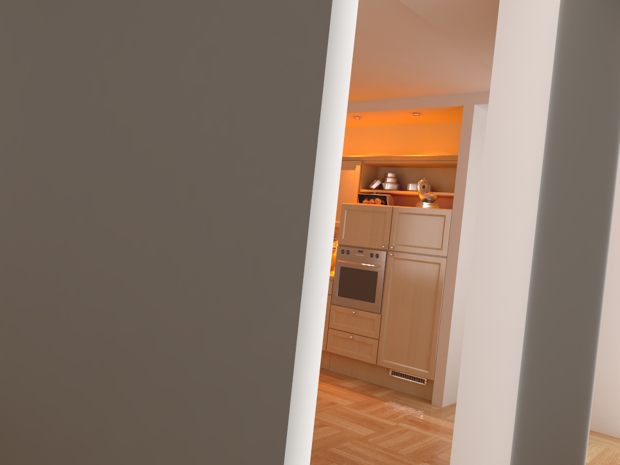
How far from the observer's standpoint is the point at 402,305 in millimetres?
5199

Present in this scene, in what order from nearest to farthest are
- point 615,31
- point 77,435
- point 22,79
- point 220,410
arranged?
point 220,410
point 77,435
point 22,79
point 615,31

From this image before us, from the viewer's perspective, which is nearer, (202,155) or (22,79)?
(202,155)

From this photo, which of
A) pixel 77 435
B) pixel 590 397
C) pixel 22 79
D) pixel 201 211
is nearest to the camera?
pixel 201 211

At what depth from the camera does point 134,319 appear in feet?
5.76

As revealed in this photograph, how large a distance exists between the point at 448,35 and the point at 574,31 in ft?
3.31

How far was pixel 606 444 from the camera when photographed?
436 centimetres

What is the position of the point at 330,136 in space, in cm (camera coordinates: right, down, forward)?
(5, -23, 137)

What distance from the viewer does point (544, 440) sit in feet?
8.55

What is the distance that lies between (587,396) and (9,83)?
3.30 metres

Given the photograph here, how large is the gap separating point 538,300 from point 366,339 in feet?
10.3

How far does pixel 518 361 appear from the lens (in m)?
2.28

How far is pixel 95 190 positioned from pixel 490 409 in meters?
1.76

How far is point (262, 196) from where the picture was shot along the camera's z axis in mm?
1438

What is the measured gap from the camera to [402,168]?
597 cm

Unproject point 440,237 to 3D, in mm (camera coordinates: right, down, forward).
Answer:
(1146, 40, 5003)

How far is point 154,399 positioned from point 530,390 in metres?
1.58

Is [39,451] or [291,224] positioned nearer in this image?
[291,224]

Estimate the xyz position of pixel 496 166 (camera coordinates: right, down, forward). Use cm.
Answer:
(78, -28, 240)

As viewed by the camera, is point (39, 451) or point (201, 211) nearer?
point (201, 211)

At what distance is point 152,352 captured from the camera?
1.69m

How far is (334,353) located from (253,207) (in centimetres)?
438

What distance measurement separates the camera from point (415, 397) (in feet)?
16.8
